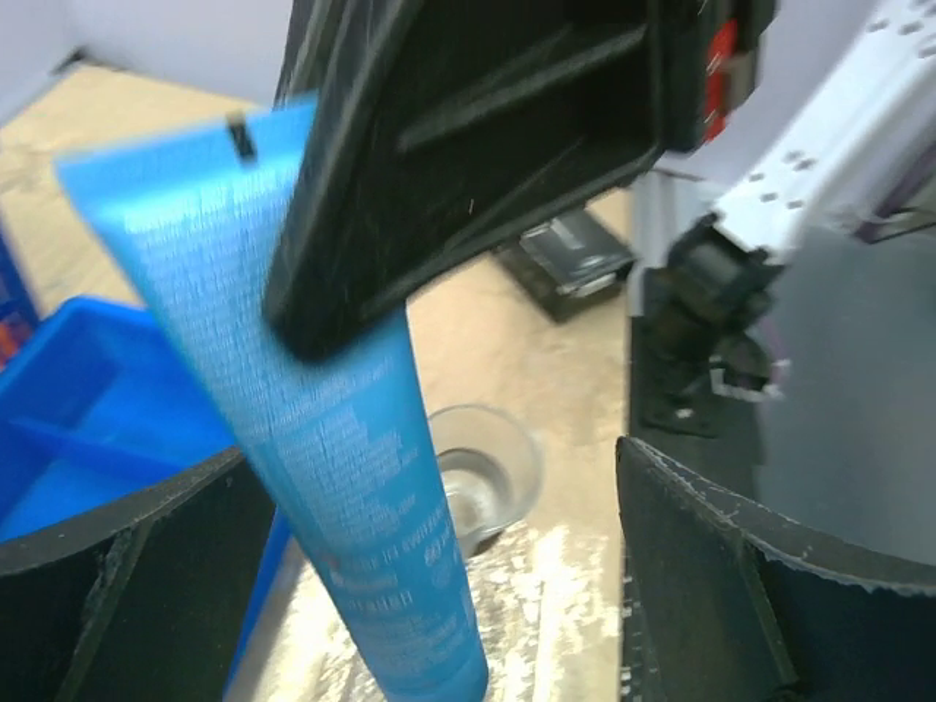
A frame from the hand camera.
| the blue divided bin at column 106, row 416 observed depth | 433 mm |
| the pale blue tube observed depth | 102 mm |
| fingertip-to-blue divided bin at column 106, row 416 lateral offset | left: 275 mm |
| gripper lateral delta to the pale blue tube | left: 18 mm |
